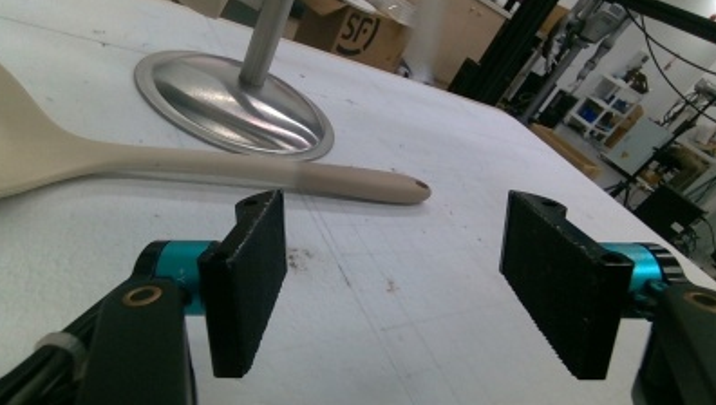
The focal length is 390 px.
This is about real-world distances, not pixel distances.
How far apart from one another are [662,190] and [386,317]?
309.3 cm

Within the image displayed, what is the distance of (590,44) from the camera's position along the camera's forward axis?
10.379ft

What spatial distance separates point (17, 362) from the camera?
0.373ft

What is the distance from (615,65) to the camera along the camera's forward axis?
14.890 ft

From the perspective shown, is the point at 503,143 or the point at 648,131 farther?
the point at 648,131

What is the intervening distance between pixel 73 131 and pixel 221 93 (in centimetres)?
10.6

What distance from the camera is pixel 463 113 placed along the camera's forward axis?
60.1 centimetres

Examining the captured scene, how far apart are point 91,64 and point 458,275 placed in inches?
10.73

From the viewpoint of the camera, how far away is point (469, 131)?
21.15 inches

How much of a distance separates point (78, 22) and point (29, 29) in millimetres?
40

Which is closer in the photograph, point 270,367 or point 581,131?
point 270,367

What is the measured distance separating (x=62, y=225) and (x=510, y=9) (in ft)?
13.000

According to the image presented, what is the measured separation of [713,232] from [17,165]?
3794 millimetres

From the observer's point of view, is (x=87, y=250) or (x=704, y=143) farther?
(x=704, y=143)

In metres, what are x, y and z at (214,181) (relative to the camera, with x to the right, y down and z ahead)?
(-0.078, -0.011, 0.212)

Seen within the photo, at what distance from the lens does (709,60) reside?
439.2 cm

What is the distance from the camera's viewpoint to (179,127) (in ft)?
0.780

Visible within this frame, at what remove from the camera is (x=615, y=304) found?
0.228 ft

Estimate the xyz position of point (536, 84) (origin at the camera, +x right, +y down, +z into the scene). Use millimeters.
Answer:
(1599, -1063, 3501)

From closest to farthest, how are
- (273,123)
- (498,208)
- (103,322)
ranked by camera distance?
(103,322) < (273,123) < (498,208)

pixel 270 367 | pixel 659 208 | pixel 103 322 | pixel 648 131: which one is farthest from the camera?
pixel 648 131

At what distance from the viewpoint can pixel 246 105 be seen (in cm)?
28.2

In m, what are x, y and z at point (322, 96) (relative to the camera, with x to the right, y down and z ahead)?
(-0.035, -0.105, 0.388)
